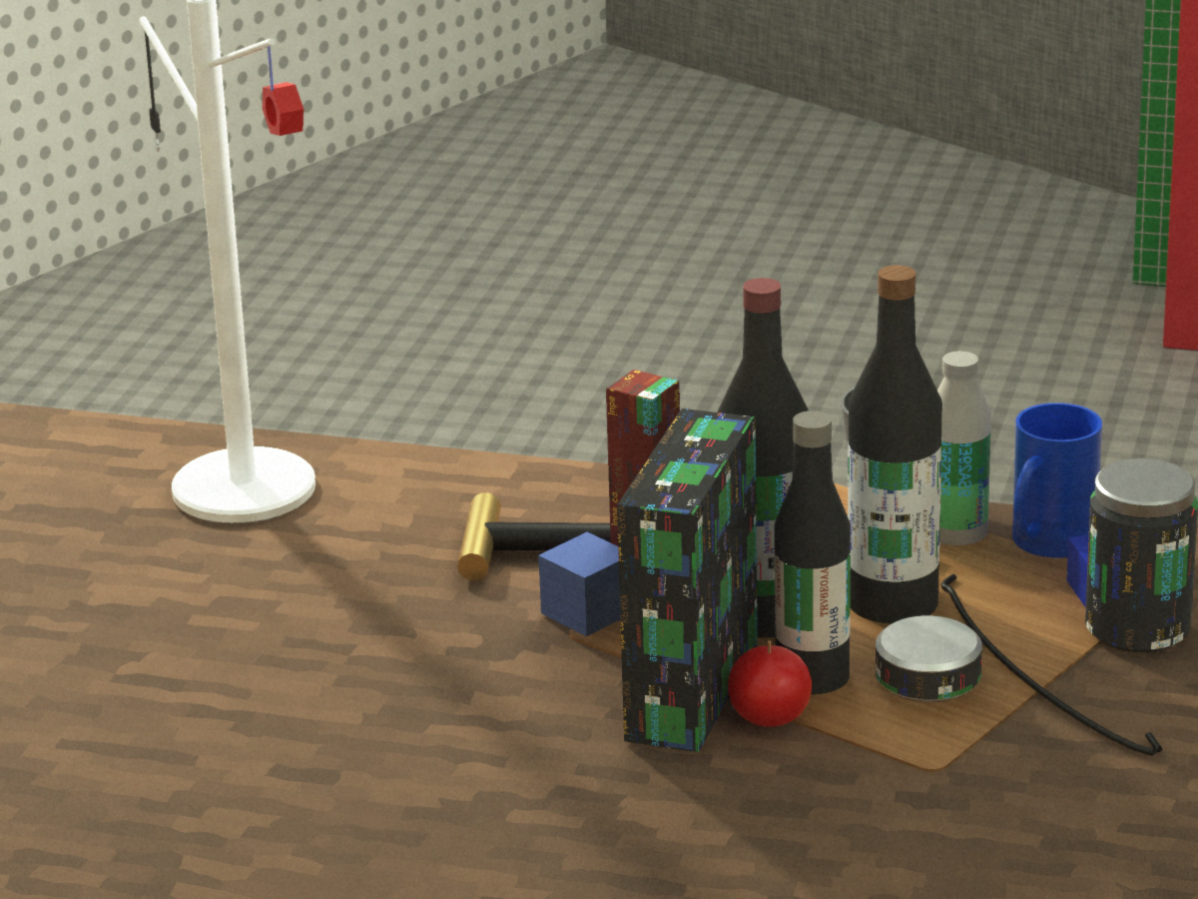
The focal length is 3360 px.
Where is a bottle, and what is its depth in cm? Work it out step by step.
Position in the image: (963, 451)
Opposite edges: (963, 351), (966, 544)
Span in pixels = sqrt((966 - 963)^2 + (544 - 351)^2) = 193 px
Real span ≈ 17.2 cm
Depth = focal length * real span / span in pixels = 3360 * 17.2 / 193 = 299.4 cm
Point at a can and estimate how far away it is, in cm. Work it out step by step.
Position in the image: (928, 658)
Opposite edges: (876, 659), (981, 659)
Span in pixels = 981 - 876 = 105 px
Real span ≈ 8.4 cm
Depth = focal length * real span / span in pixels = 3360 * 8.4 / 105 = 268.8 cm
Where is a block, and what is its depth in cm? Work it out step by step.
Position in the image: (581, 583)
Opposite edges: (577, 537), (581, 634)
Span in pixels = sqrt((581 - 577)^2 + (634 - 537)^2) = 97 px
Real span ≈ 8.3 cm
Depth = focal length * real span / span in pixels = 3360 * 8.3 / 97 = 287.5 cm
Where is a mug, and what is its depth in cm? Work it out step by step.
Position in the image: (1054, 475)
Opposite edges: (1054, 557), (1059, 403)
Span in pixels = sqrt((1059 - 1054)^2 + (557 - 403)^2) = 154 px
Real span ≈ 13.3 cm
Depth = focal length * real span / span in pixels = 3360 * 13.3 / 154 = 290.2 cm
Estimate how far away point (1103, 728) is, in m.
2.619
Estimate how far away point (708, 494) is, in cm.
255.1
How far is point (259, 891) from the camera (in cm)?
246.9
